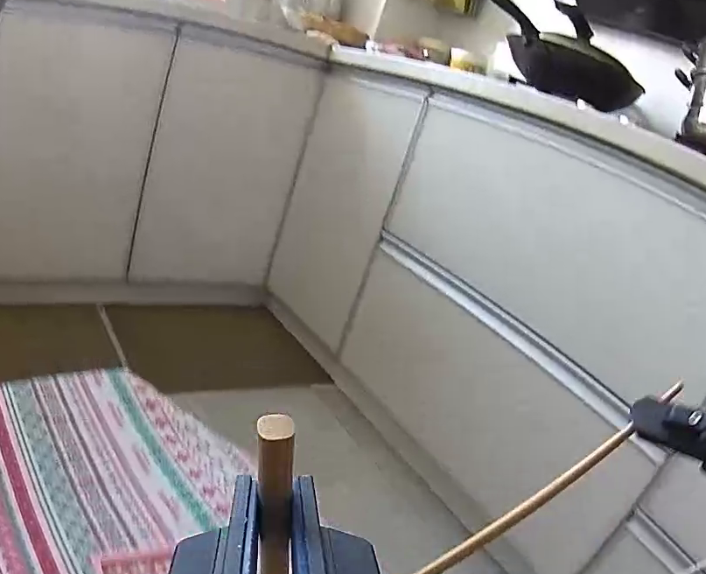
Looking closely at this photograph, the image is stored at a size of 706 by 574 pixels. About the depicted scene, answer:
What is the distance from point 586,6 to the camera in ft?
4.116

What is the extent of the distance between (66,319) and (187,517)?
2.957 feet

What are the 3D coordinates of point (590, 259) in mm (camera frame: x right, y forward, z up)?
(372, 786, 52)

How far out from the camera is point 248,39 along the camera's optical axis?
3.885 feet

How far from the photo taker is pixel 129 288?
130.8 cm

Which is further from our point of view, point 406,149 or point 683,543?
point 406,149

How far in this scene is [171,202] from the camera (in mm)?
1266

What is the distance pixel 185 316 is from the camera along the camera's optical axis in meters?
1.394

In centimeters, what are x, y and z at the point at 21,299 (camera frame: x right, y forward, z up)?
(-80.7, 114.8, -1.0)

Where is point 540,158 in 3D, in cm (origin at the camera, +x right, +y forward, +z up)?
(31.9, 86.2, 22.2)

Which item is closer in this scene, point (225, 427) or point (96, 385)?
point (96, 385)

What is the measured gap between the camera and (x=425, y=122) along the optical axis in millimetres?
1072

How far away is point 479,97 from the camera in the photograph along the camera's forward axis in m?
0.958

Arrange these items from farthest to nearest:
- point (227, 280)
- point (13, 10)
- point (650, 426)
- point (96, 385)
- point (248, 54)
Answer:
1. point (227, 280)
2. point (248, 54)
3. point (13, 10)
4. point (96, 385)
5. point (650, 426)

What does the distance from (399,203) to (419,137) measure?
14.6 centimetres

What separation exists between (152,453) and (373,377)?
0.692 m

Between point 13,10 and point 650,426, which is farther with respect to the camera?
point 13,10

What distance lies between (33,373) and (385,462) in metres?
0.769

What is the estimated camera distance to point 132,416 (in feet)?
1.873

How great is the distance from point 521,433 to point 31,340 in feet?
3.387

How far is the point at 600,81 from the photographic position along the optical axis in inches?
39.54

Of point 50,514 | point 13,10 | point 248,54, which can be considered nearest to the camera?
point 50,514

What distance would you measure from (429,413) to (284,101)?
831mm
